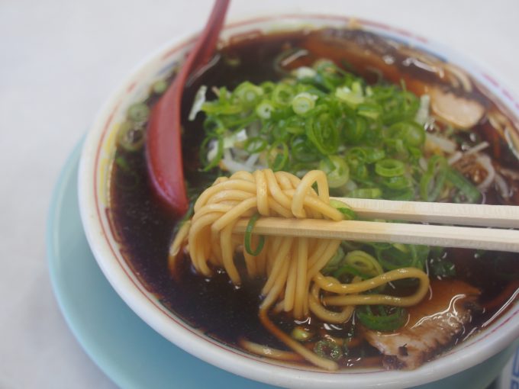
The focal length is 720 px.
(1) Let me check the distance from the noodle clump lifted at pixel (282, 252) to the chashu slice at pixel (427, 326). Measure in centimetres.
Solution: 6.3
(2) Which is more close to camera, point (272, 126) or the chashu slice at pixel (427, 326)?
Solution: chashu slice at pixel (427, 326)
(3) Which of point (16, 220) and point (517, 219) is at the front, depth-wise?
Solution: point (517, 219)
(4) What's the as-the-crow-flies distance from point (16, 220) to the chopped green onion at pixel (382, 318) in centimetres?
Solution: 19.6
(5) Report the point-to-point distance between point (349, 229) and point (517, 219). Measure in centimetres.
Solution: 5.8
